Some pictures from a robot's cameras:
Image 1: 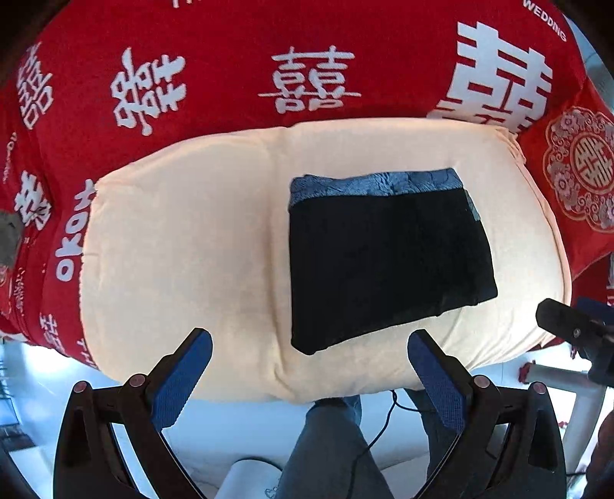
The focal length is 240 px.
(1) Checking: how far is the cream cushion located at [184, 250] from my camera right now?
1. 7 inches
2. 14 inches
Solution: 2.
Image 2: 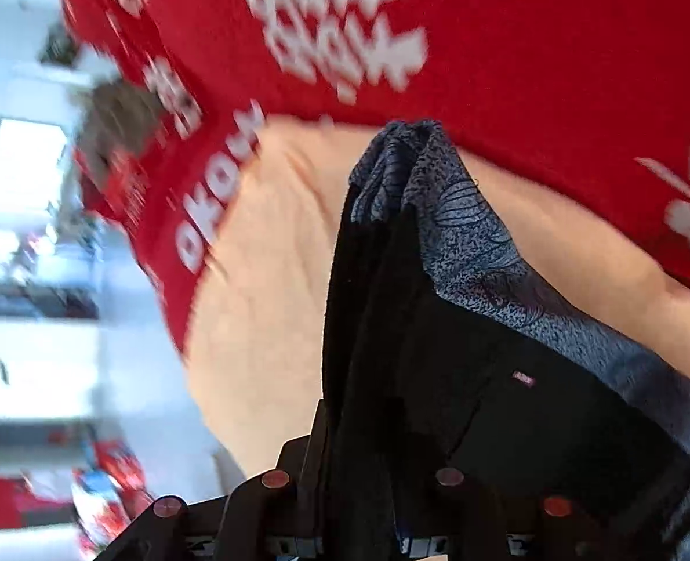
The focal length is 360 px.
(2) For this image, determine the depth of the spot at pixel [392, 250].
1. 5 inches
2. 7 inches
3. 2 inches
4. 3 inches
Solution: 1.
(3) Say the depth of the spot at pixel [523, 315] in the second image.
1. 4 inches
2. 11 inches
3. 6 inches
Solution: 3.
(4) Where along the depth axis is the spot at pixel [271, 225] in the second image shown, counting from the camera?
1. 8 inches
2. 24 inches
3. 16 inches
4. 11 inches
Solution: 3.
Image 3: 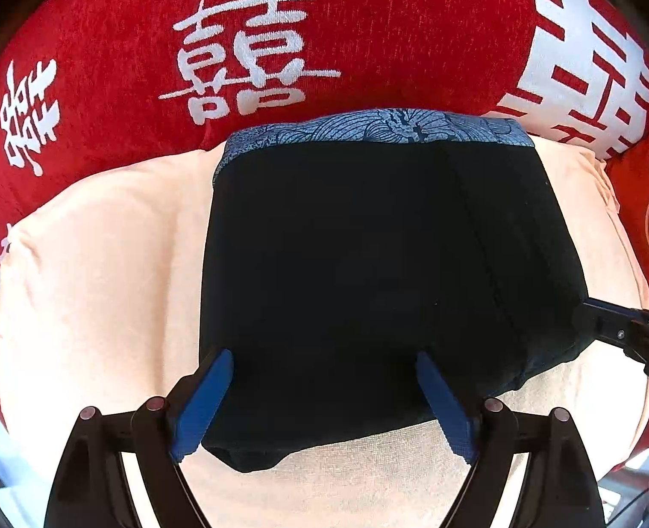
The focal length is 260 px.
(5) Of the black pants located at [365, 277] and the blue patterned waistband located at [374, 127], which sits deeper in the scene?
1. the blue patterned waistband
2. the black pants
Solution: 1.
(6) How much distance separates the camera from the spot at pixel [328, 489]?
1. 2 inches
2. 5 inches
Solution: 2.
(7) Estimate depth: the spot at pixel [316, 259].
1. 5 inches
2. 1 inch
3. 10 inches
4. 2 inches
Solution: 1.
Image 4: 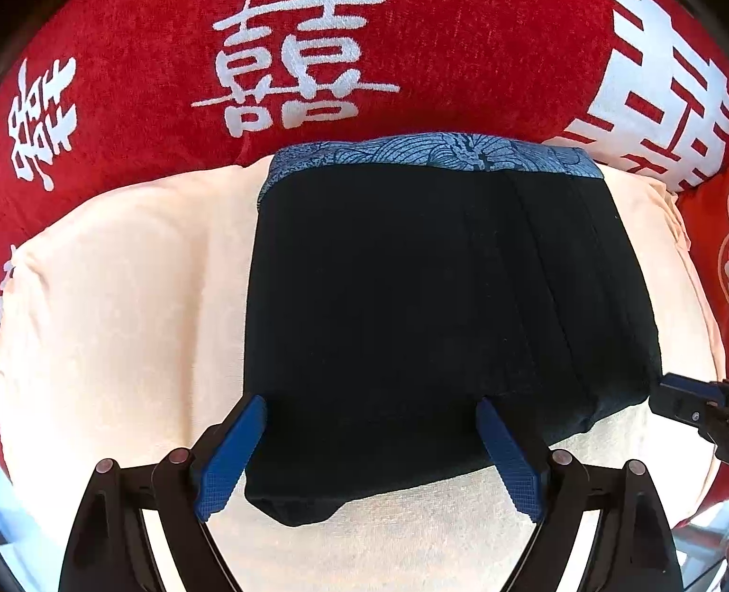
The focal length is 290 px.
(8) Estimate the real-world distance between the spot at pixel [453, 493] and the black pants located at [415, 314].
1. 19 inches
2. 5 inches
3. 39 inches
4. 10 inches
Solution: 2.
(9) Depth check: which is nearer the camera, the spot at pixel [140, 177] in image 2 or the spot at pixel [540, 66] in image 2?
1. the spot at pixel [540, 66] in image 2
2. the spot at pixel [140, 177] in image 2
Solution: 1.
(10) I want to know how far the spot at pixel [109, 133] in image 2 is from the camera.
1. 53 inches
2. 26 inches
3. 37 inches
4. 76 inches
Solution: 3.
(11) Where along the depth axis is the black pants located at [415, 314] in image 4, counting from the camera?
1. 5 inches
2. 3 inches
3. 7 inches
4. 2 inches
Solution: 1.
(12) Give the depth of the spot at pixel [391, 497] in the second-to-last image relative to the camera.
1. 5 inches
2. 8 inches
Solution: 1.
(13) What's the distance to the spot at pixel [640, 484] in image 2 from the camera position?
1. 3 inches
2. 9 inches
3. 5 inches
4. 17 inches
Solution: 3.
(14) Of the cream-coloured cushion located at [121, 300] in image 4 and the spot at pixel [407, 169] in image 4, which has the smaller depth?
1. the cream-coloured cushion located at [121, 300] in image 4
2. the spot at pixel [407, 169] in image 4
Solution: 2.
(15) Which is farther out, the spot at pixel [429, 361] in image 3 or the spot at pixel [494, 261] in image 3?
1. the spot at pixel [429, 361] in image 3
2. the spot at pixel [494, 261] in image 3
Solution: 2.
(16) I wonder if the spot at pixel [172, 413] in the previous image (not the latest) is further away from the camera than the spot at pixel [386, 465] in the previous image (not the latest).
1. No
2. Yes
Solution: 1.
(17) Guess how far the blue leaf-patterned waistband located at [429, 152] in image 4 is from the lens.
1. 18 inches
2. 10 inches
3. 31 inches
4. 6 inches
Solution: 4.
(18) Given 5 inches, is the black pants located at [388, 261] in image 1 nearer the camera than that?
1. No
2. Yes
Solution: 1.
